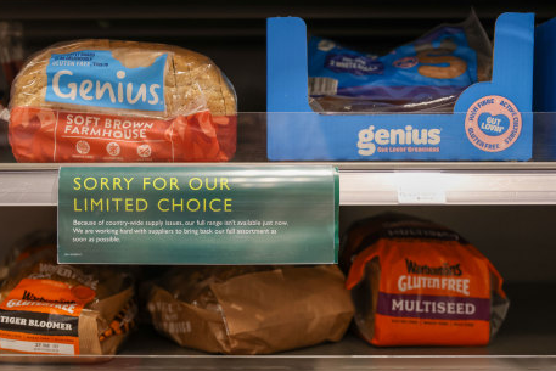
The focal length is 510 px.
How long is the brown paper bread bag @ (x=251, y=307) from one end to the other in cm? A rough figure will do.

Roughly 24 cm at its longest.

Work out how far the brown paper bread bag @ (x=251, y=307) is from the camera's viewpoint. Report lengths in cm. A rough figure will do.

The depth is 61 cm.

I'd like the real length of the green sign, please. Report lengths in cm. A rough figure will do.

around 28 cm

